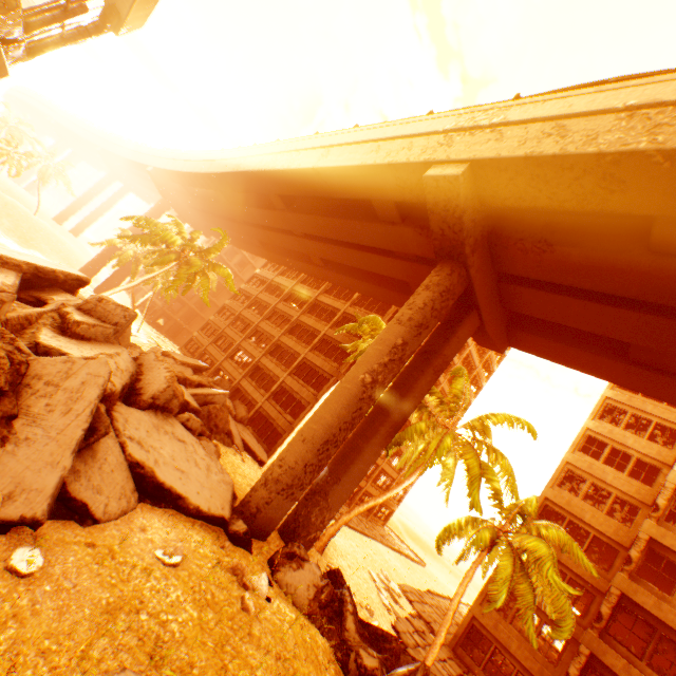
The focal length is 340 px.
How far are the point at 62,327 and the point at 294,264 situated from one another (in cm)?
2641

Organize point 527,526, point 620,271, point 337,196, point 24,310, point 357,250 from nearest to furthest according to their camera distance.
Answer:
point 24,310, point 620,271, point 527,526, point 337,196, point 357,250

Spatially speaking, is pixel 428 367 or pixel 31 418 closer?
pixel 31 418

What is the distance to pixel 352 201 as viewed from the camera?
2175cm

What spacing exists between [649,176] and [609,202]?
116cm

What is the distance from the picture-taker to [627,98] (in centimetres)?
950

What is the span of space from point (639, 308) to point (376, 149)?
12.7m

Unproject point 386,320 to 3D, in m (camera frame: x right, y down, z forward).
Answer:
(4.33, -1.57, 30.44)

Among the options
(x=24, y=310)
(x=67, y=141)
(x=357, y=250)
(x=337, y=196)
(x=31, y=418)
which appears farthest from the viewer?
(x=67, y=141)

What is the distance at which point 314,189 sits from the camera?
2097 cm

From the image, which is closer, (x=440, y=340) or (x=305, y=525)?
(x=305, y=525)

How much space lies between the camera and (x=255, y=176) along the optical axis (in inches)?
996

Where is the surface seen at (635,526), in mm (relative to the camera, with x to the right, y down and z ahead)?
(18185, 11531, 20672)

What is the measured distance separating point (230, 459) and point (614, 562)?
23.3 m

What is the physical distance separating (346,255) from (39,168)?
56.9 metres

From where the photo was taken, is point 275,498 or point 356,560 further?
point 356,560

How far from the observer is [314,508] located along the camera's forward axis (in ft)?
46.0

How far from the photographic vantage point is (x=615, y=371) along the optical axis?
1551 centimetres

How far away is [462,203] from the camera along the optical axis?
12.7m

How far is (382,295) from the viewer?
26.4 metres

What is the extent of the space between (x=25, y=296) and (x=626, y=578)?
92.0ft

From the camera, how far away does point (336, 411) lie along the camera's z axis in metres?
12.8

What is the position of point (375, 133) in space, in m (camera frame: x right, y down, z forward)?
(1.87, -10.20, 16.88)
